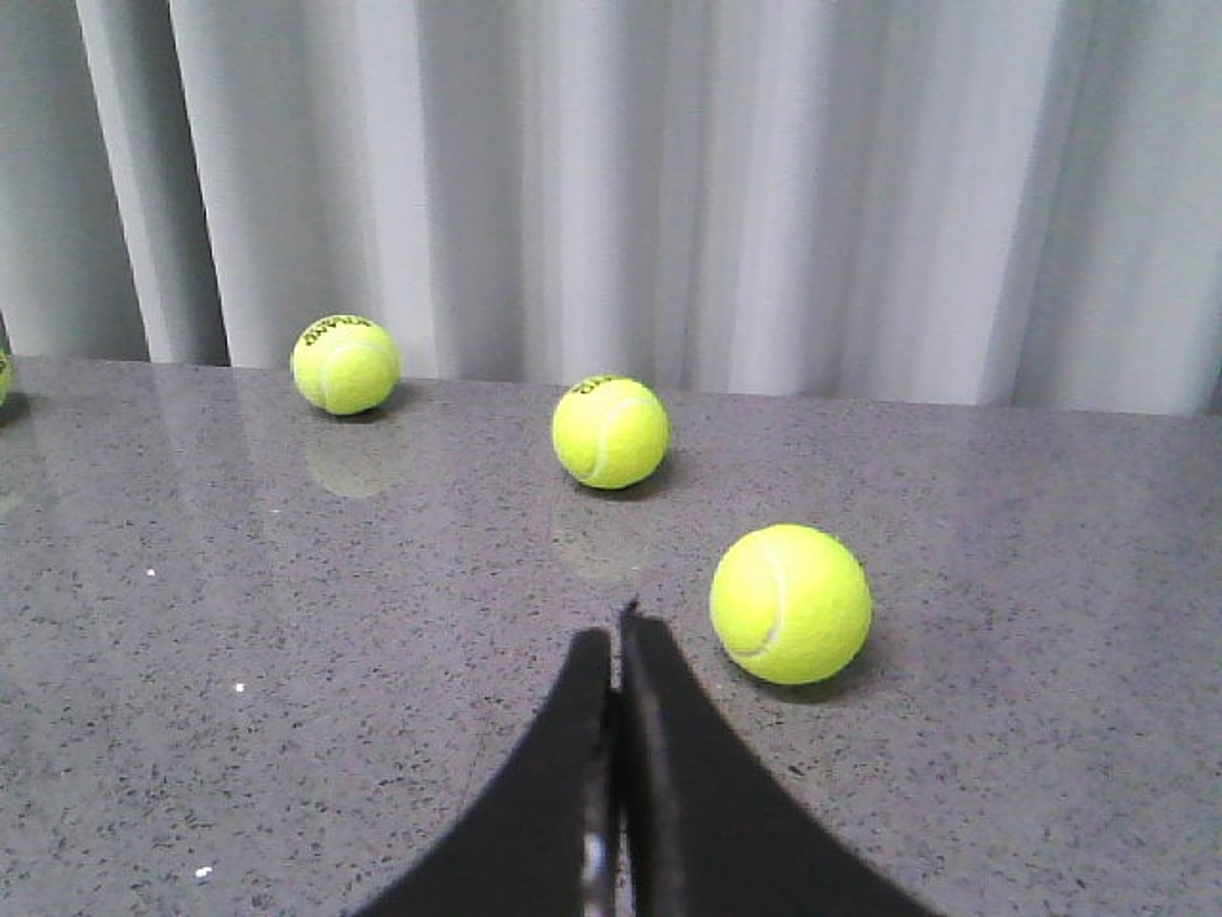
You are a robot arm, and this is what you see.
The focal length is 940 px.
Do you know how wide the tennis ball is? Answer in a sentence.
A grasp on the tennis ball requires a jaw opening of about 6.7 cm.
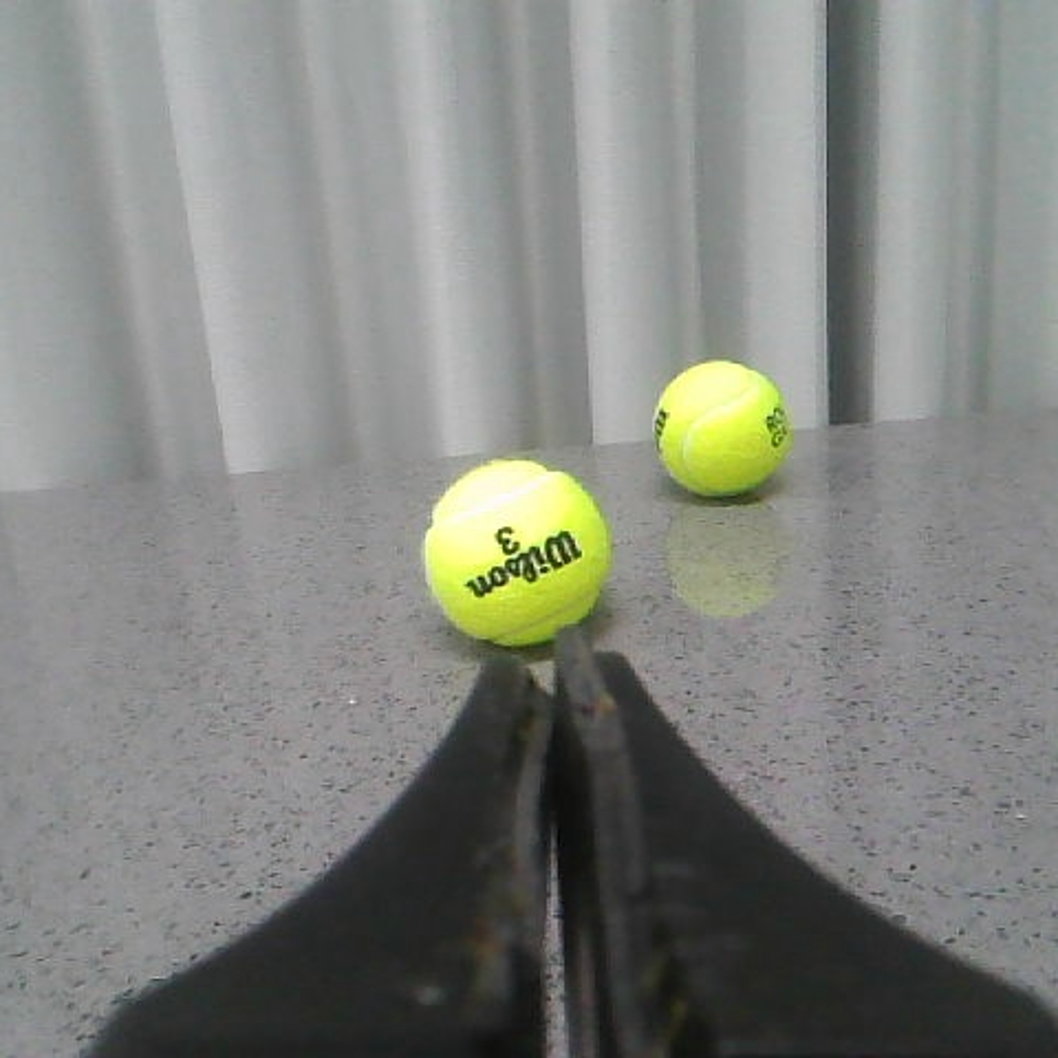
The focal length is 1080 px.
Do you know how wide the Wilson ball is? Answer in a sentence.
A grasp on the Wilson ball requires a jaw opening of about 6.8 cm.
